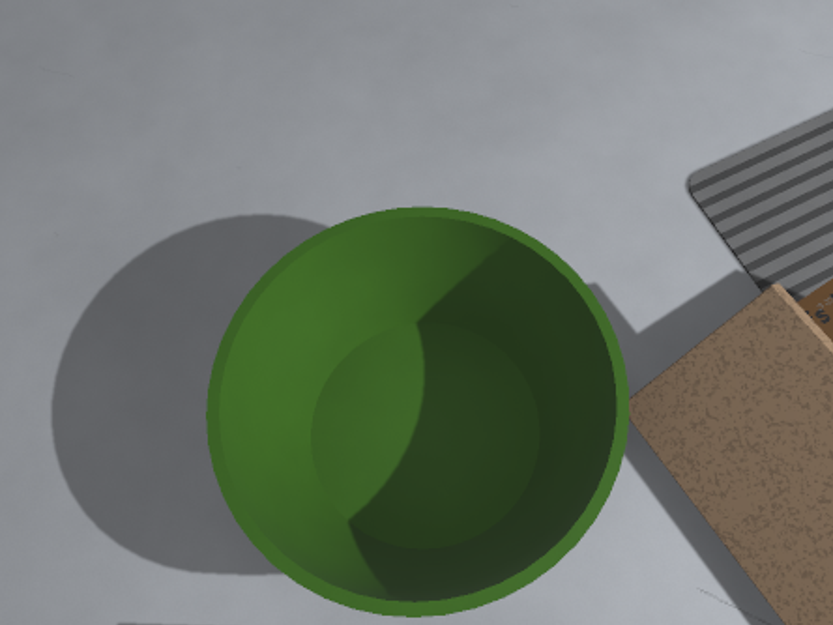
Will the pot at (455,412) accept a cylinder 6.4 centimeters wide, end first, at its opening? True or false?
True
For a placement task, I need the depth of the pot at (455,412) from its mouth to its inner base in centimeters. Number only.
5.7
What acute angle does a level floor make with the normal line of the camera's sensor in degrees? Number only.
67
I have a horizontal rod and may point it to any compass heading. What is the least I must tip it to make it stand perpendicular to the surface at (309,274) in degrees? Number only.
15
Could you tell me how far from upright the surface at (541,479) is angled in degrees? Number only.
23
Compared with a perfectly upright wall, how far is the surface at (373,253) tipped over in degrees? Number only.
17
